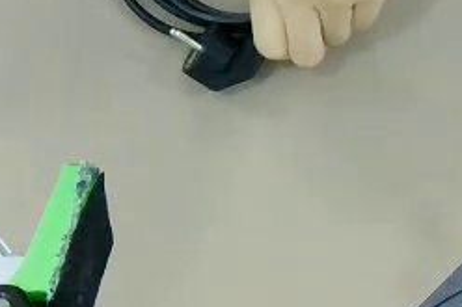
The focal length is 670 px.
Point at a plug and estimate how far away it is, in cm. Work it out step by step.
Location: (224, 58)
Opposite edges: (183, 62), (257, 52)
Span in the image = √((257 − 183)² + (62 − 52)²) = 75 px
Physical span ≈ 4.7 cm
Depth = focal length × physical span / span in the image = 670 × 4.7 / 75 = 42.0 cm
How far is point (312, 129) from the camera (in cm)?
42.8
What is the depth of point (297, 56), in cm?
39.8
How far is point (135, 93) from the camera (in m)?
0.426
